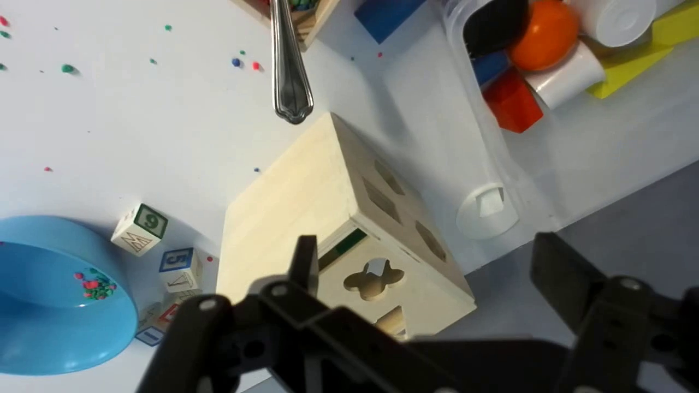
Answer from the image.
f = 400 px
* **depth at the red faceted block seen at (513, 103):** 326 millimetres.
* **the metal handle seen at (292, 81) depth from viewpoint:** 243 millimetres.
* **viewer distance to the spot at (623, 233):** 436 millimetres.
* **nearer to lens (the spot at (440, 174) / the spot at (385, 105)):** The spot at (385, 105).
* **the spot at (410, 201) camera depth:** 357 millimetres.
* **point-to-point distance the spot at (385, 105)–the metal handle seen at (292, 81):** 125 millimetres.
